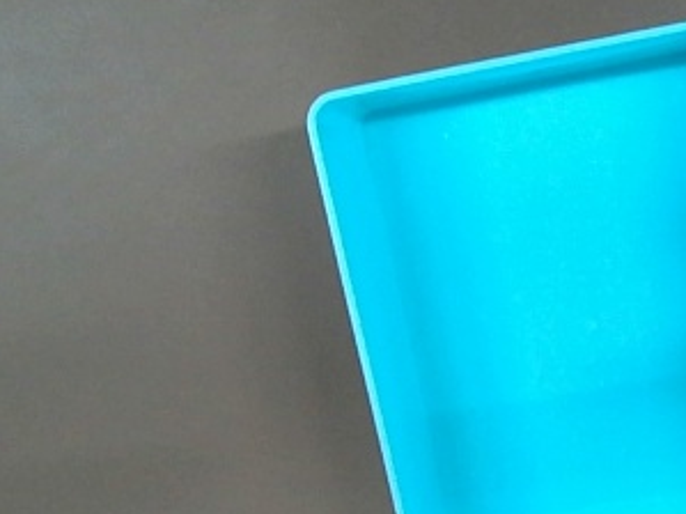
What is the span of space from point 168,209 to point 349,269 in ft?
0.446

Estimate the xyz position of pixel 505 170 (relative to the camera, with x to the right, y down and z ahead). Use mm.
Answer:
(83, -44, 448)

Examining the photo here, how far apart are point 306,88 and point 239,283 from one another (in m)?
0.107

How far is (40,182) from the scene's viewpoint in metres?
0.486

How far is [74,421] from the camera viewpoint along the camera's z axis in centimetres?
50.8

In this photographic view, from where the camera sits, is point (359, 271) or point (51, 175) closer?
point (359, 271)

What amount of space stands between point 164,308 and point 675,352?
0.897 ft

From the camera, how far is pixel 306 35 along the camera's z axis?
45.2 centimetres

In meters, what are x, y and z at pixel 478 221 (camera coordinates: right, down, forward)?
(0.070, -0.018, 0.455)

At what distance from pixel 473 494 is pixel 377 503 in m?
0.054

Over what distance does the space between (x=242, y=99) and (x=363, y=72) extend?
0.205 feet

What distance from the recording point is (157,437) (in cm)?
50.3

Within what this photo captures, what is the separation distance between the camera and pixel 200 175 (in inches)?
18.59

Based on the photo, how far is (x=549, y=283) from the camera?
0.458m

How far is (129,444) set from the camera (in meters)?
0.505

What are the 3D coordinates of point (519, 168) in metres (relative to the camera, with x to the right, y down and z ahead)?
(0.090, -0.045, 0.447)

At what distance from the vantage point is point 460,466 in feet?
1.574

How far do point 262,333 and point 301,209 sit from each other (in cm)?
7.0

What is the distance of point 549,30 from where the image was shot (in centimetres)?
43.5
